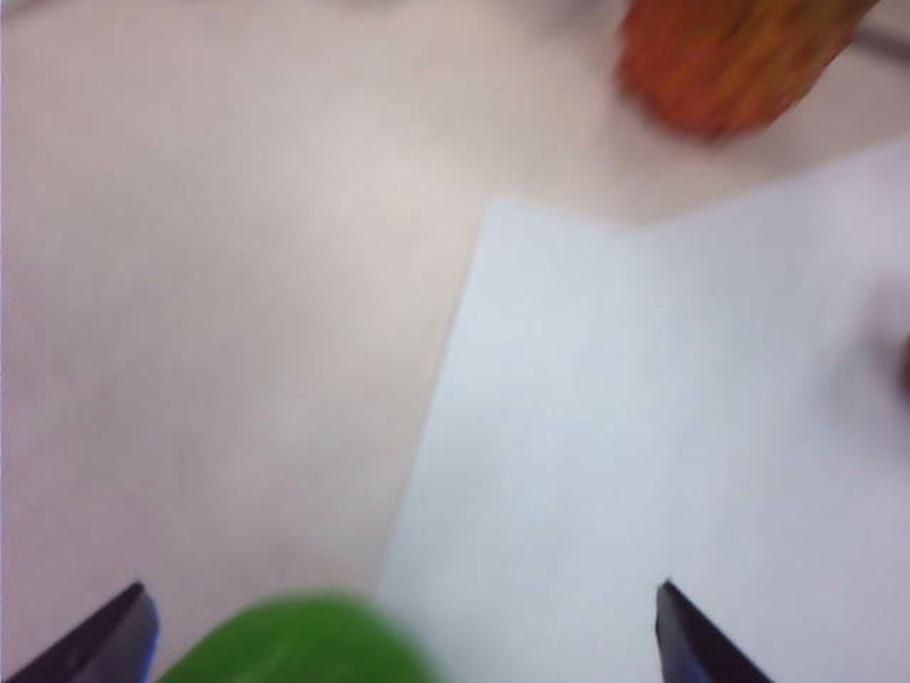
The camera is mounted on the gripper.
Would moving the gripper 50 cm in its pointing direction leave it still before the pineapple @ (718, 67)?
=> No.
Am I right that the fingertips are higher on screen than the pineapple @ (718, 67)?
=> No.
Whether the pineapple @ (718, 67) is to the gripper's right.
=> Yes.
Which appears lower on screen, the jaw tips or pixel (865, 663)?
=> Pixel (865, 663).
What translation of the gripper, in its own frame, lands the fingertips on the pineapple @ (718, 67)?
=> Right by 11.0 cm / up by 3.7 cm / forward by 22.9 cm.
